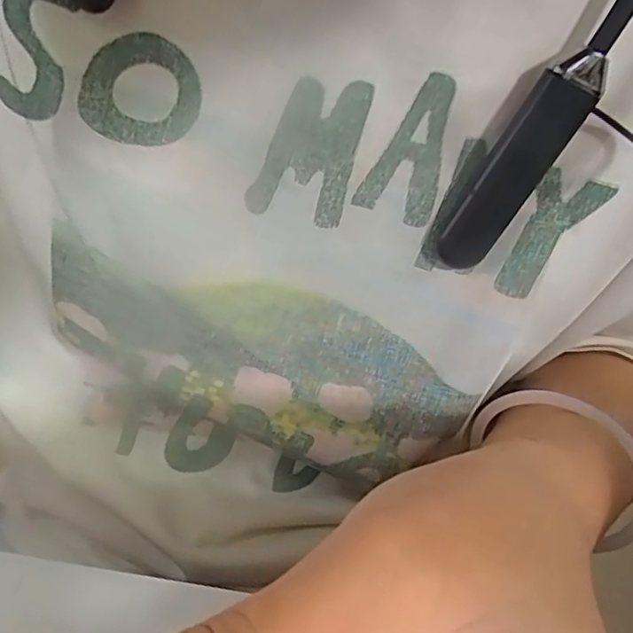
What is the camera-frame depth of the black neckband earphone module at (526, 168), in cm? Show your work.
Opposite edges: (596, 52), (443, 262)
Actual size across the line of sight ≈ 7.9 cm
Apparent size = √((596 - 443)² + (262 - 52)²) = 260 px
Focal length ≈ 610 px
Distance from the camera = focal length × actual size / apparent size = 610 × 7.9 / 260 = 18.5 cm
